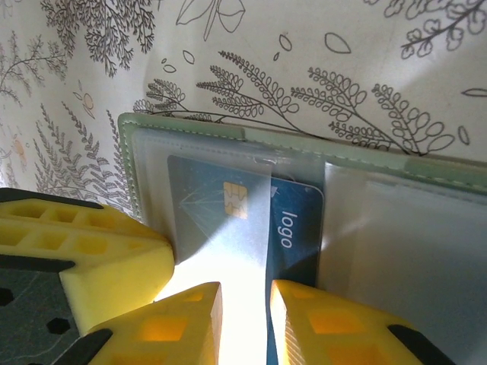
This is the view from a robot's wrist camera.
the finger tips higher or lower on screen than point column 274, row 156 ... lower
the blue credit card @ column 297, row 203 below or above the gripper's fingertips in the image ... above
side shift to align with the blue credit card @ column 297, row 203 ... 0.5 in to the right
